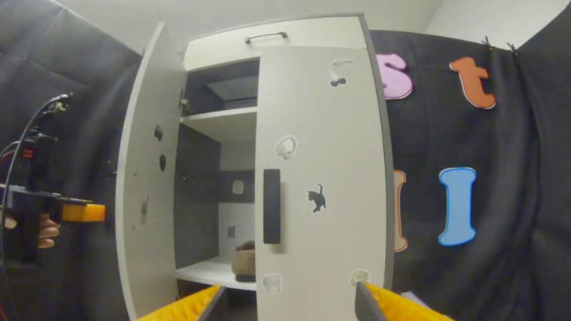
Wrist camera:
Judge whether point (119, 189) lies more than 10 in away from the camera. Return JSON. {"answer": true}
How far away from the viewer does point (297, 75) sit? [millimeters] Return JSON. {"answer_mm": 488}
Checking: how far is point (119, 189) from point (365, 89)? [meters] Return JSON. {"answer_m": 0.541}
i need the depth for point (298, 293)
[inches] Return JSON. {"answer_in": 15.4}
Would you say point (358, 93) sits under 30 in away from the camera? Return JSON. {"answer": true}
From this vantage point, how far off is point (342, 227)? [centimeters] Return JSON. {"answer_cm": 42.3}
